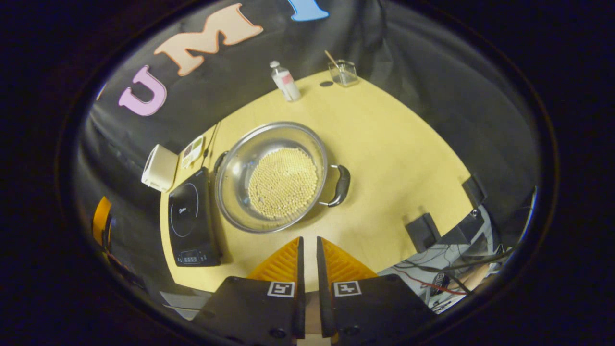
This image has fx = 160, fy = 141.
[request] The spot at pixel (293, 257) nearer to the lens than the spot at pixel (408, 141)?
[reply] yes
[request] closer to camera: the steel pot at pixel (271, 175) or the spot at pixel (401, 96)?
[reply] Depth-wise, of the steel pot at pixel (271, 175) and the spot at pixel (401, 96), the nearer is the steel pot at pixel (271, 175).
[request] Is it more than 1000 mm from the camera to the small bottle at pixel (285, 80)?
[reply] no
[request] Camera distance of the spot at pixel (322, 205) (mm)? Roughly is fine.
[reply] Along the camera's viewing axis, the spot at pixel (322, 205) is 298 mm out.
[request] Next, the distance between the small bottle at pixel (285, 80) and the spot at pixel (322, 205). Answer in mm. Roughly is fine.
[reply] Measured point to point, the small bottle at pixel (285, 80) and the spot at pixel (322, 205) are 427 mm apart.
